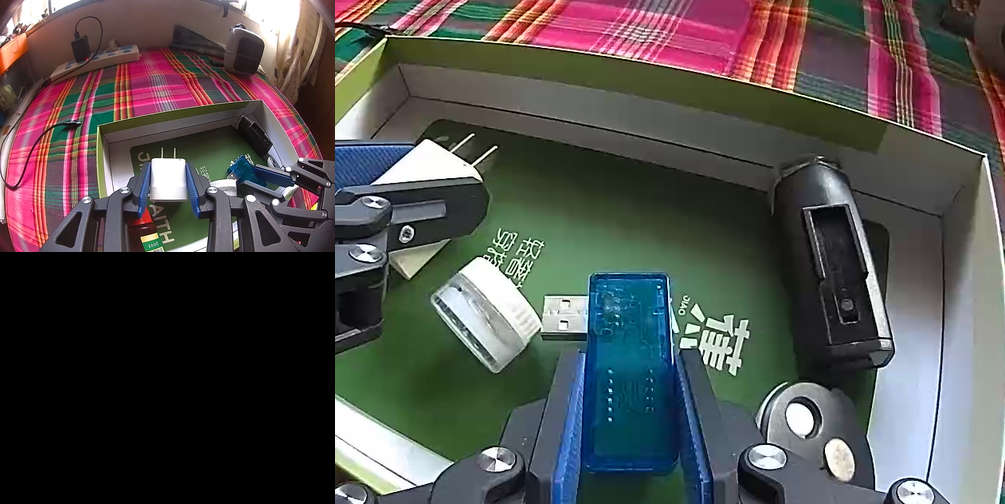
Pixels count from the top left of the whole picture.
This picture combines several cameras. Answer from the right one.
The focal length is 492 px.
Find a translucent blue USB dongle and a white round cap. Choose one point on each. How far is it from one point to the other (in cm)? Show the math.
Translucent blue USB dongle: pixel (632, 369), depth ≈ 11.6 cm
White round cap: pixel (488, 313), depth ≈ 11.8 cm
Difference in the image plane ≈ 3.8 cm
Depth difference = 11.8 − 11.6 = 0.2 cm
Straight-line distance = √(difference in the image plane² + depth difference²) = √(3.8² + 0.2²) = 3.8 cm
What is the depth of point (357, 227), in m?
0.093
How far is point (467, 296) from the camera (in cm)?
12.0
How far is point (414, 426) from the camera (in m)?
0.123
